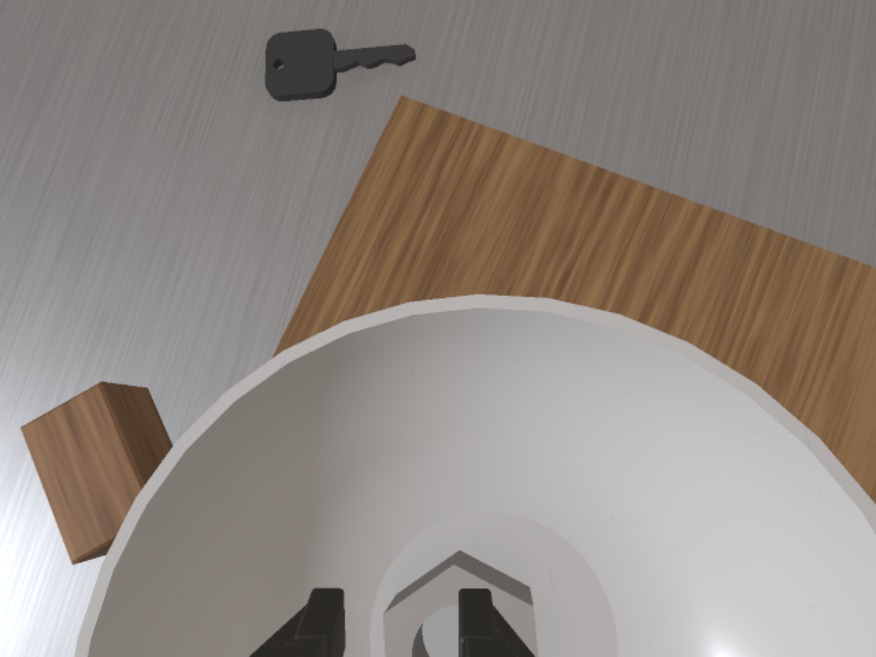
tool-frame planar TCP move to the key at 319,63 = Left: 0.035 meters, up: 0.142 meters.
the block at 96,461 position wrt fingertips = Left: 0.089 meters, up: 0.020 meters, forward: 0.040 meters.
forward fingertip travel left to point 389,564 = 0.042 meters.
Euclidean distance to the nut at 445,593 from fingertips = 0.024 meters.
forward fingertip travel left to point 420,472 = 0.047 meters.
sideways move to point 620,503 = Right: 0.058 meters.
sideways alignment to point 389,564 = Left: 0.007 meters.
